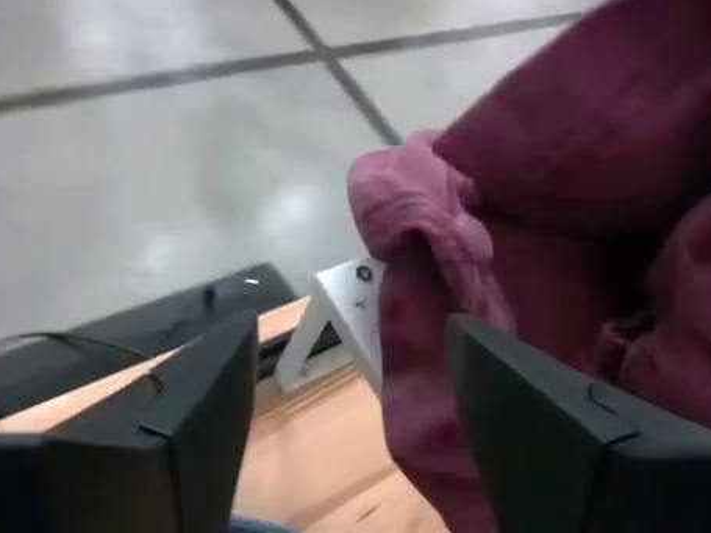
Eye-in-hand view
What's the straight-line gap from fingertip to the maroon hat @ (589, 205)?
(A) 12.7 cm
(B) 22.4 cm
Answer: A
